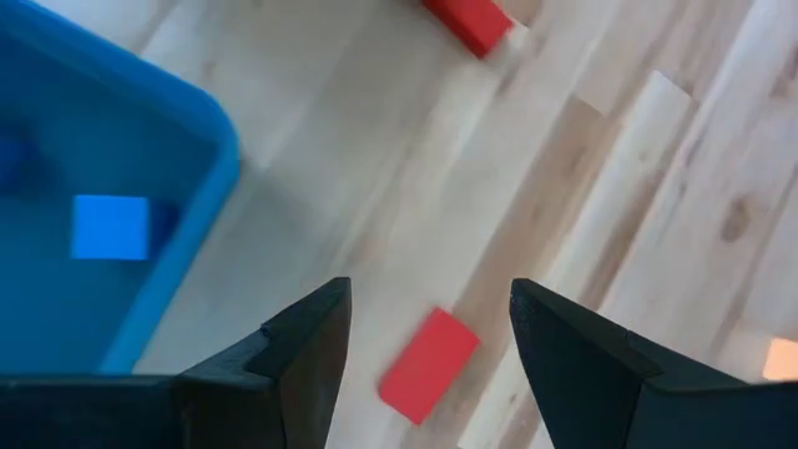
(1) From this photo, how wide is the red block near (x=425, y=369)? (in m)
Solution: 0.032 m
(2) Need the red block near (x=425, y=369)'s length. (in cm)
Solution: 5.8 cm
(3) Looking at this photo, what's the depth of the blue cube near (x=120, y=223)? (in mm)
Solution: 183 mm
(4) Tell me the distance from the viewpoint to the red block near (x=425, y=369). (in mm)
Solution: 226 mm
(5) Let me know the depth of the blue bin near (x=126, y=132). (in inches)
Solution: 8.3 in
